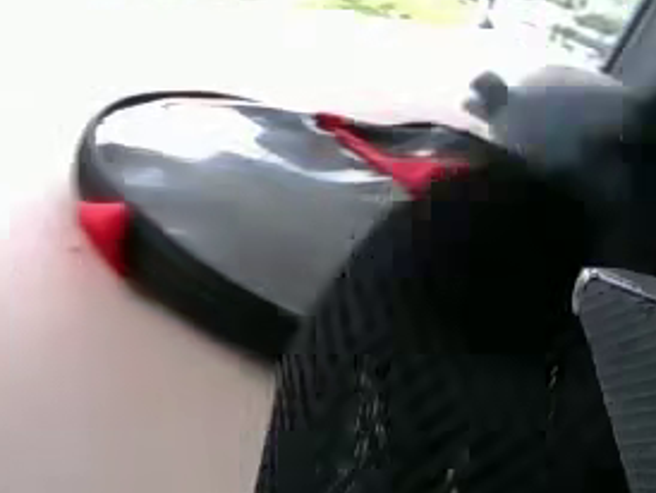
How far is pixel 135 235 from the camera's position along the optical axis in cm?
35.7

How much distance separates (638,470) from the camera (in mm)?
101

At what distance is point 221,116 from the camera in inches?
18.03

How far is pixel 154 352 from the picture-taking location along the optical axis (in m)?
0.326
